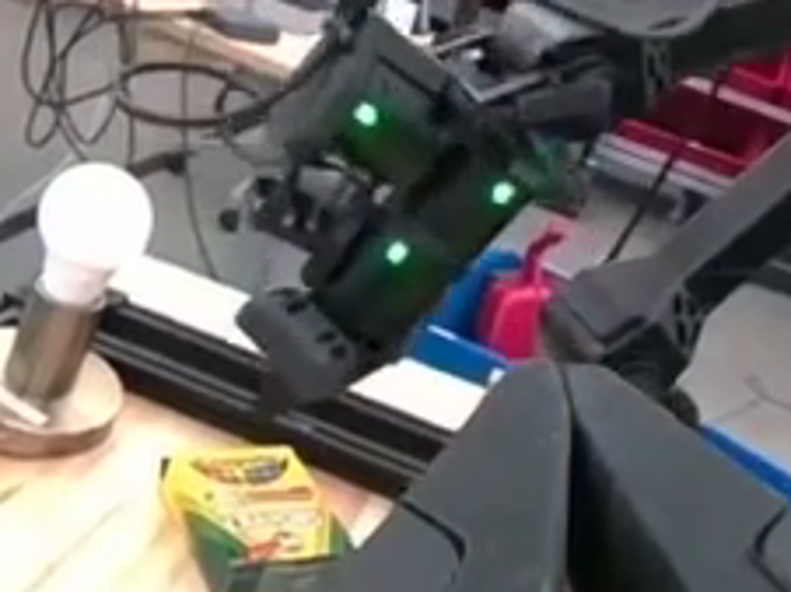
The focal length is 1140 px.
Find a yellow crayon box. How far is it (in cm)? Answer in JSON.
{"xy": [246, 499], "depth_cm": 59.6}
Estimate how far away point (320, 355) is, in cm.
52.5
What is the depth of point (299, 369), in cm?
52.6
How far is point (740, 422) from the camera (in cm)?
298.6
